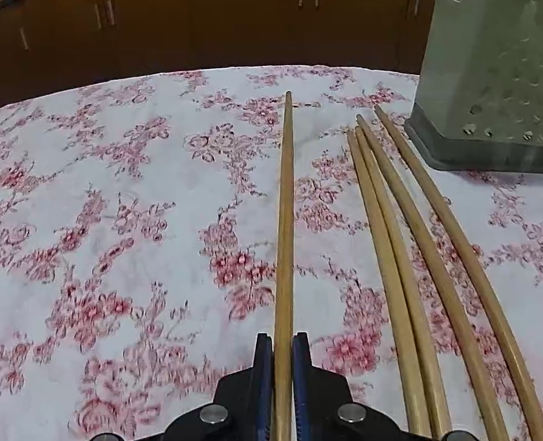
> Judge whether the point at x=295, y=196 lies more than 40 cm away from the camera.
no
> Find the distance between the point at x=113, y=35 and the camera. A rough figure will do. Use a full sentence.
In camera coordinates, the point at x=113, y=35 has a depth of 113 cm.
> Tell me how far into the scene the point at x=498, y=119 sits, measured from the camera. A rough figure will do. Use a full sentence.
The camera sees the point at x=498, y=119 at a depth of 18 cm.
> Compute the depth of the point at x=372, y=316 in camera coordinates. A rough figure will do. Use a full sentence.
The point at x=372, y=316 has a depth from the camera of 13 cm.
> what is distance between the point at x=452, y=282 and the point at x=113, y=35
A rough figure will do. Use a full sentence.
The real-world distance between the point at x=452, y=282 and the point at x=113, y=35 is approximately 142 cm.
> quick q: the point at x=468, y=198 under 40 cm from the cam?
yes
